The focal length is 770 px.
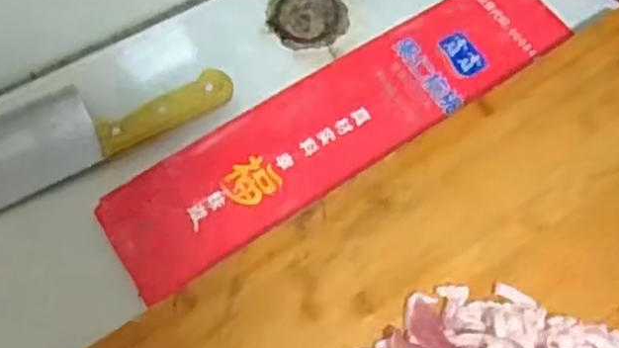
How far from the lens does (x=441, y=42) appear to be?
2.111ft

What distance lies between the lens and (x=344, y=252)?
54.6 centimetres

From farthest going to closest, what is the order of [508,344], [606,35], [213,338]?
[606,35] > [213,338] > [508,344]

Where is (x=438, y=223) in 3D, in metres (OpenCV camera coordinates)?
(0.093, 0.036, 0.552)

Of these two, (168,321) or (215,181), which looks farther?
(215,181)

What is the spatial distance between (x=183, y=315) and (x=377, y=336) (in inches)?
5.34

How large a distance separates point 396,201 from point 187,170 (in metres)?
0.169

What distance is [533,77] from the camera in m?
0.592

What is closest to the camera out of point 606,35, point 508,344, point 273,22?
point 508,344

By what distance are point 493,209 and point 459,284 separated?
2.50 inches

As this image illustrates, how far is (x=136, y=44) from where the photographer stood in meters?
0.666

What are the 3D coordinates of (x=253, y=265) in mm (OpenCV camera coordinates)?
(-40, 65, 551)

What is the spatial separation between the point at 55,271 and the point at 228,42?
0.761 ft

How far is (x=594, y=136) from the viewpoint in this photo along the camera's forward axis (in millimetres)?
572

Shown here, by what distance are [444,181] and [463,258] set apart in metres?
0.060

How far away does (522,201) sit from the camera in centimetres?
55.6

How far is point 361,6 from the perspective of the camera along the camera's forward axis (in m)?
0.672

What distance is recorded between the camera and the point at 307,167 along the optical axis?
0.610 metres

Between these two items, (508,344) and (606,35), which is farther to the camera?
(606,35)

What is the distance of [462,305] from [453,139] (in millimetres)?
129

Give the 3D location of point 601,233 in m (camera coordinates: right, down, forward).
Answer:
(0.209, 0.043, 0.541)

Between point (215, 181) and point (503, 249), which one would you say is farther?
point (215, 181)

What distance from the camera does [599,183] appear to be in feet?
1.825
